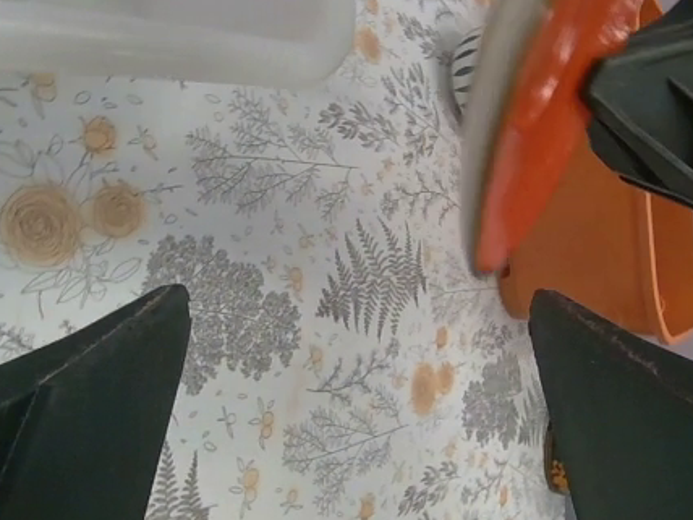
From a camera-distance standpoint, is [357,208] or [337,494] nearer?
[337,494]

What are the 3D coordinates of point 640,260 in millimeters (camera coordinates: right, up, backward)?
(279, 0, -593)

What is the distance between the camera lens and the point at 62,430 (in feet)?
0.300

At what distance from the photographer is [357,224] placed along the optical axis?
498mm

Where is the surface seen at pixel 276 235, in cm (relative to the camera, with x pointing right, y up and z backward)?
(-4.6, 1.7, -42.3)

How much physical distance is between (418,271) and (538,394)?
31.8 cm

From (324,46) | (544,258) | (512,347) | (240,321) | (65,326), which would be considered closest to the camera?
(324,46)

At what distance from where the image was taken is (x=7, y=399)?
0.275 feet

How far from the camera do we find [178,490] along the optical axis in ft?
1.165

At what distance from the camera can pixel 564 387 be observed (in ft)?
0.413

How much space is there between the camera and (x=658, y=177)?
0.777ft

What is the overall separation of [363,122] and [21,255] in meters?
0.294

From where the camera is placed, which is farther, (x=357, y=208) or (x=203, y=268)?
(x=357, y=208)

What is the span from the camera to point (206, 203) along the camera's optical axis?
0.377 m

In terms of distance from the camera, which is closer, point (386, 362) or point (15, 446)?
point (15, 446)

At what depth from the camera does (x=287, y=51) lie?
25.1 centimetres

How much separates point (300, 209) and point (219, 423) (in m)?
0.152

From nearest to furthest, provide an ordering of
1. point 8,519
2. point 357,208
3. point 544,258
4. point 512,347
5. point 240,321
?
point 8,519, point 240,321, point 357,208, point 544,258, point 512,347

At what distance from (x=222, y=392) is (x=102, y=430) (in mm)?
284

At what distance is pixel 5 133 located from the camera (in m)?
0.285

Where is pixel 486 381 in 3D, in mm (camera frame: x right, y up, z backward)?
(148, -127, -671)

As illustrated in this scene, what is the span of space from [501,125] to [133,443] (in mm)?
86

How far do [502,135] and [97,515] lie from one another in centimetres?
9.1
